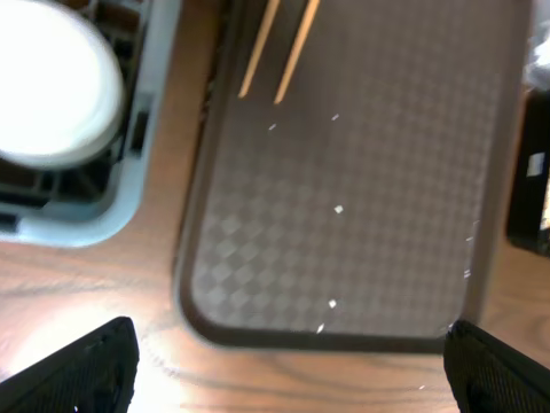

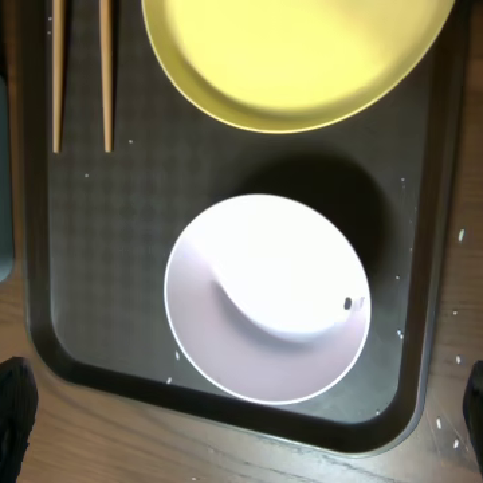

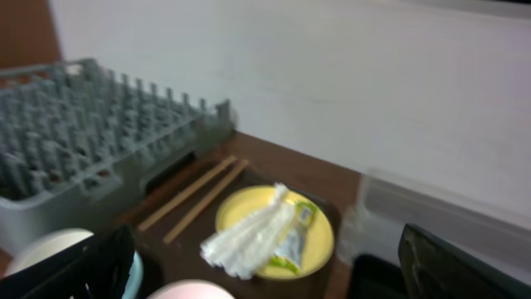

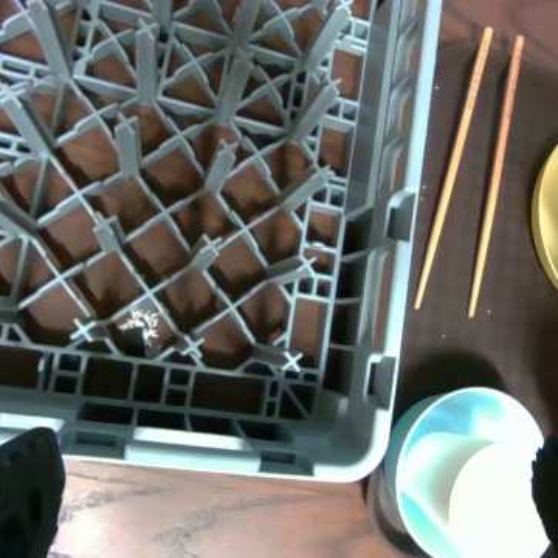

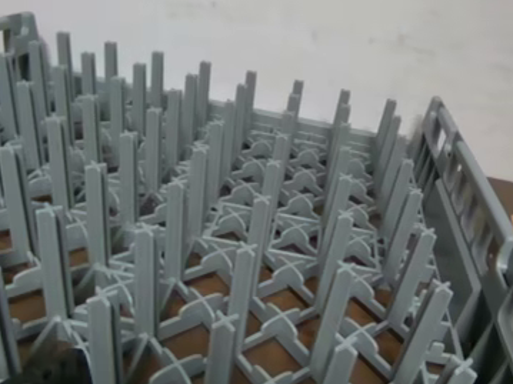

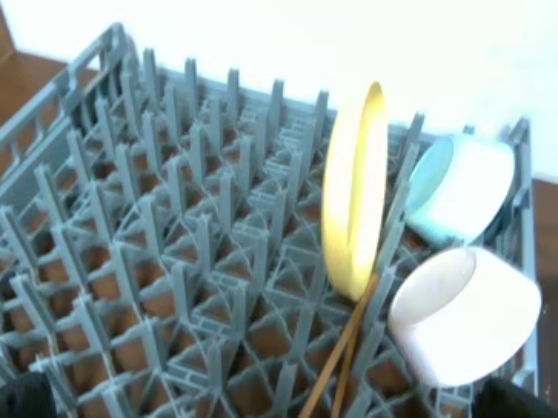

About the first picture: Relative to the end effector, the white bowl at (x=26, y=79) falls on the left.
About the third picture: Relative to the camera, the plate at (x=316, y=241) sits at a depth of 424 mm.
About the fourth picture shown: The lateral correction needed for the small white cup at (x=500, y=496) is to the right.
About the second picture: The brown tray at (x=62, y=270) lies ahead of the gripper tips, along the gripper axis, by 234 mm.
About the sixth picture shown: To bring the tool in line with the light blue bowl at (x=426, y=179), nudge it right.
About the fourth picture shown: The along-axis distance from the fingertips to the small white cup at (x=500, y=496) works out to 138 mm.
